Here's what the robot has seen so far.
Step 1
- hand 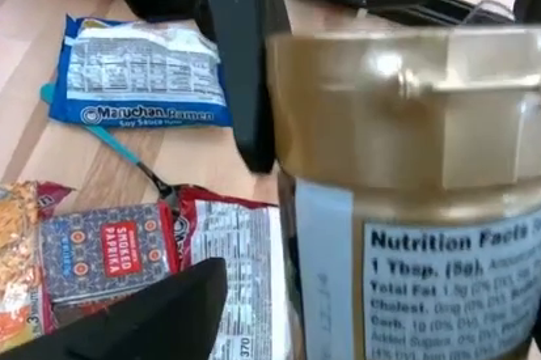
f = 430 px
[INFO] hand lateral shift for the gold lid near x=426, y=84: Right by 2 mm.
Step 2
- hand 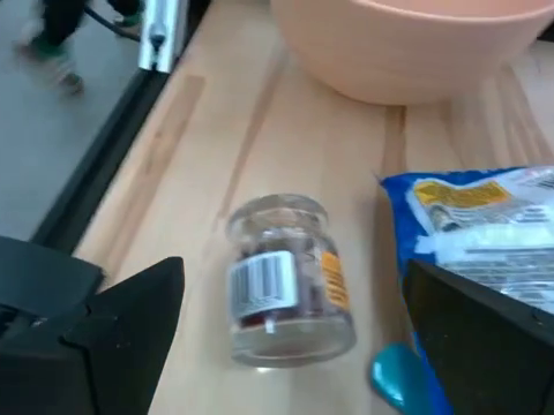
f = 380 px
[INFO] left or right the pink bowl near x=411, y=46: Right.
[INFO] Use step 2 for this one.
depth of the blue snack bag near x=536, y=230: 123 mm.
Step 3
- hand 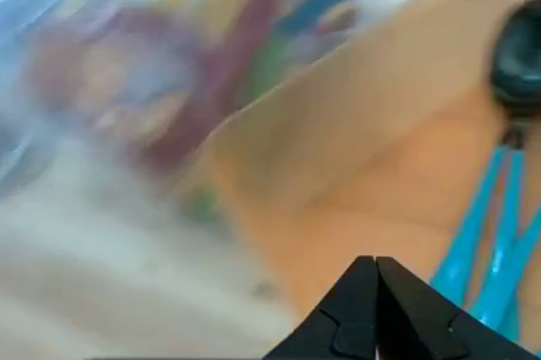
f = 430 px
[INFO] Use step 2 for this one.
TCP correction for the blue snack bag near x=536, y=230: Right by 81 mm / up by 6 mm.
